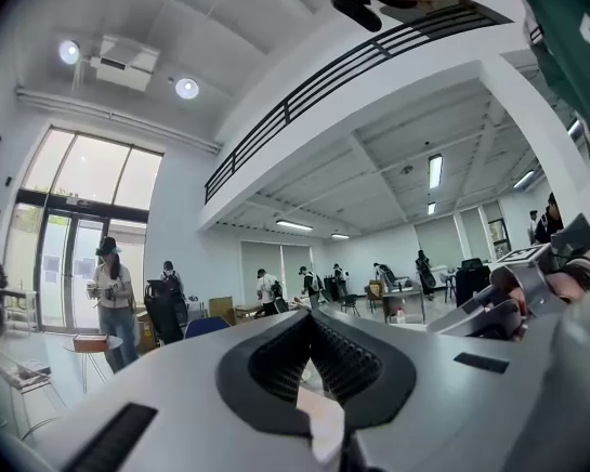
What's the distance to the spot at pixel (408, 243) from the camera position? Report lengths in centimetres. 471.4 centimetres
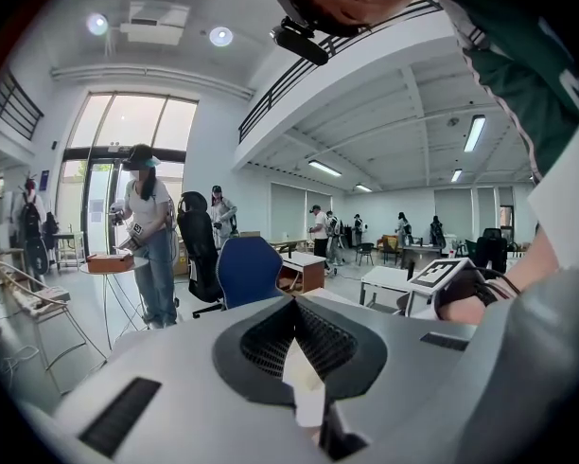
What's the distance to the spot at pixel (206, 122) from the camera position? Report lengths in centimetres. 275.5 centimetres
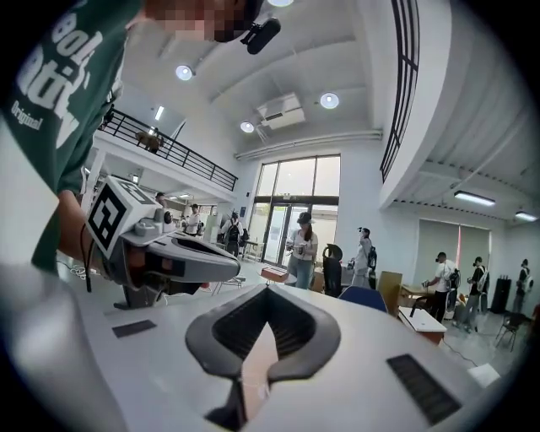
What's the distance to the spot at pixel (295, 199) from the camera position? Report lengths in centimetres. 445.6 centimetres
